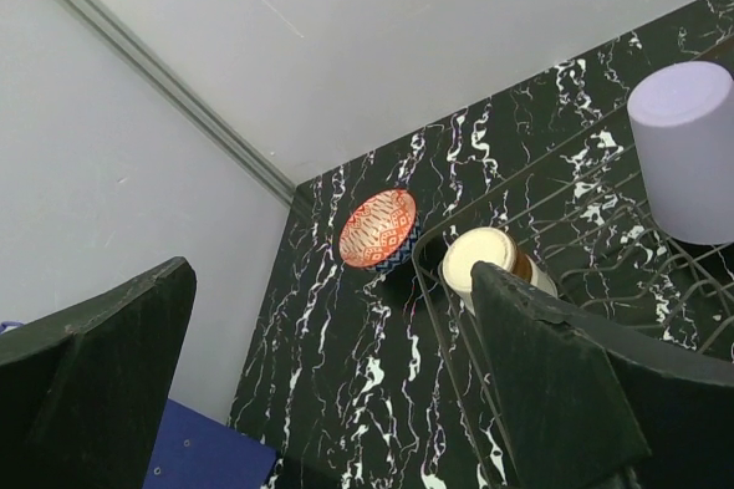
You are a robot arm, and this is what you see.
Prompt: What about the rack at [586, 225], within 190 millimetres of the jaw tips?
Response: no

